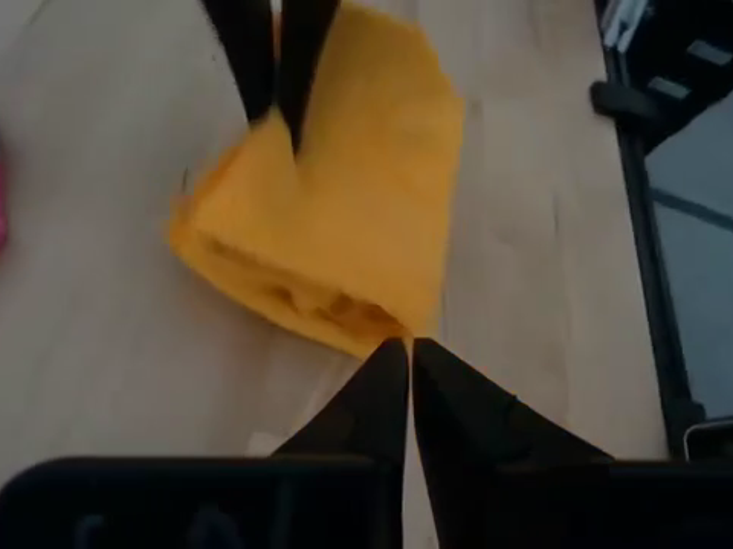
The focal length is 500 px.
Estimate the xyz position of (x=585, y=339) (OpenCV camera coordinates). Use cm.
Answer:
(11.1, 3.3, 24.9)

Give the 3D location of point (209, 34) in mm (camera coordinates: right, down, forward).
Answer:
(-80, -123, 252)

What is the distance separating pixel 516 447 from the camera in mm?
60

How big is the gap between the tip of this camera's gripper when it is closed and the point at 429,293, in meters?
0.079

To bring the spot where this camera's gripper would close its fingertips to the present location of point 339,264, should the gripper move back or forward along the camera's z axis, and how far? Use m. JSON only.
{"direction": "forward", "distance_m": 0.061}

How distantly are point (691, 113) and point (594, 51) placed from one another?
241 mm

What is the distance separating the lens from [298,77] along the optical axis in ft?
0.564

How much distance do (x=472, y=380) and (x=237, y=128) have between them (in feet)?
0.623

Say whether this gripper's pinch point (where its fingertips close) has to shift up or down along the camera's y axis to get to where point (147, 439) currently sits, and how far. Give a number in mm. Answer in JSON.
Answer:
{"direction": "down", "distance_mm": 36}

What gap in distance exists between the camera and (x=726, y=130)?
6.622 feet

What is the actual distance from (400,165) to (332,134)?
0.104 feet

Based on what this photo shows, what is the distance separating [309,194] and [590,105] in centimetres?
24.7

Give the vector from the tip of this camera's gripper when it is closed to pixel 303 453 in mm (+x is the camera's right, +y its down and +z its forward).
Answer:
(-18, 1, -52)

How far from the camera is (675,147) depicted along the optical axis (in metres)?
1.839

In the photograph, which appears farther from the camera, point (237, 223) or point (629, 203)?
point (629, 203)

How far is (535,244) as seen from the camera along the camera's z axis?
26.4cm

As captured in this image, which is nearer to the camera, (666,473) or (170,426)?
(666,473)

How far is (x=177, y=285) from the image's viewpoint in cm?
19.1

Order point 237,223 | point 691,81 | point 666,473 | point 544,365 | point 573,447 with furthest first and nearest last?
point 691,81
point 544,365
point 237,223
point 573,447
point 666,473

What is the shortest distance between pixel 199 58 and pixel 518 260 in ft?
0.621

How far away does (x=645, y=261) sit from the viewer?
28.8 cm

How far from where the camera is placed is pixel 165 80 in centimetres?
23.1

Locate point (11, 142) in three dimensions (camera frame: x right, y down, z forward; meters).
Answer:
(-0.140, -0.052, 0.194)

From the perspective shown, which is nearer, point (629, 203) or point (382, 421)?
point (382, 421)

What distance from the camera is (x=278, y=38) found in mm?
171

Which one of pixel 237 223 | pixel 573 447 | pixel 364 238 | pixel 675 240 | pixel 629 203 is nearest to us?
pixel 573 447

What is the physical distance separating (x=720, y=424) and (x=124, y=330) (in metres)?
0.251
